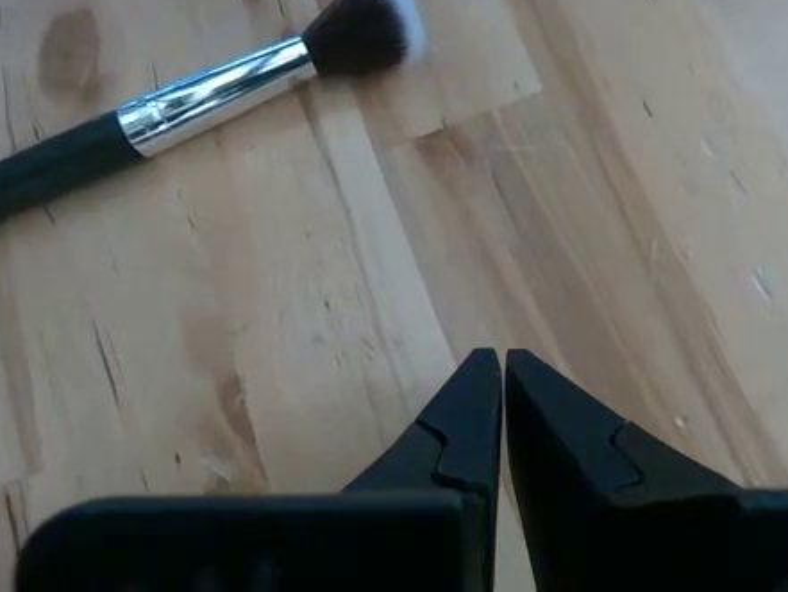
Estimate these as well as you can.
A curtain drawn sideways across the camera's view hides the dark bristle tuft sooner than the silver ferrule. Was it drawn from the right or left?

right

In the camera view, does sliding the silver ferrule away from the dark bristle tuft mean moving it right or left?

left

